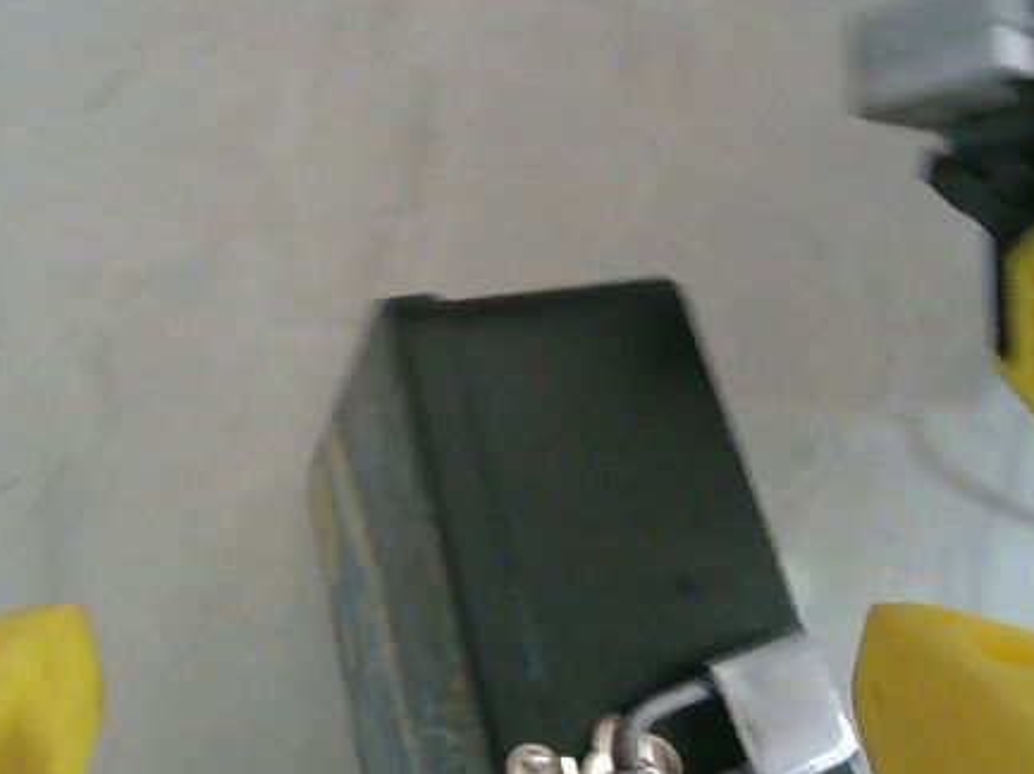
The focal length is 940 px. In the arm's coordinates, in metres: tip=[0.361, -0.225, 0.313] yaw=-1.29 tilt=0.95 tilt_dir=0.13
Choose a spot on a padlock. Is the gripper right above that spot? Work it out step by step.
Padlock: at (772, 725)
Spot straight below the gripper: (310, 754)
Gap right in the image ≈ 0.087 m
Gap up in the image ≈ 0.000 m
Image right, in the arm's axes = (cos(yaw), sin(yaw)) = (cos(-1.29), sin(-1.29)) = (0.277, -0.961)
Image up, in the arm's axes = (-sin(yaw), cos(yaw)) = (0.961, 0.277)
Move = gap right * image right + gap up * image up = 0.087 * (0.277, -0.961) + 0.000 * (0.961, 0.277) = (0.024, -0.084) m
Goal = tip + move = (0.361, -0.225) + (0.024, -0.084) = (0.385, -0.309) m
Length of the move = sqrt(0.024^2 + (-0.084)^2) = 0.087 m
Lined up (within 0.02 m)? 0.087 >= 0.02, so no
